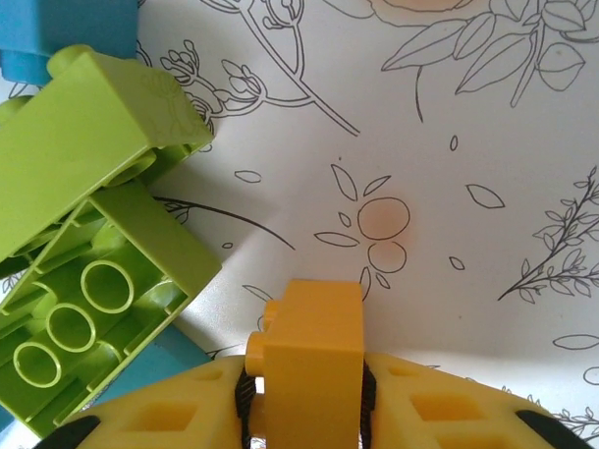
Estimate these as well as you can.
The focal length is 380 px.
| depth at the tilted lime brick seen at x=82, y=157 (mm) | 69 |
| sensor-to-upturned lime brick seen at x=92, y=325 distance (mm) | 89 |
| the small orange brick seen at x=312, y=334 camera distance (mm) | 76 |
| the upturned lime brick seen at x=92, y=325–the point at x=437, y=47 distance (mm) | 101 |
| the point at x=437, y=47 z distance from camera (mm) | 84 |
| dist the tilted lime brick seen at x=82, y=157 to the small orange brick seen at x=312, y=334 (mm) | 54 |
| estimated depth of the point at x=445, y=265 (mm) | 96 |
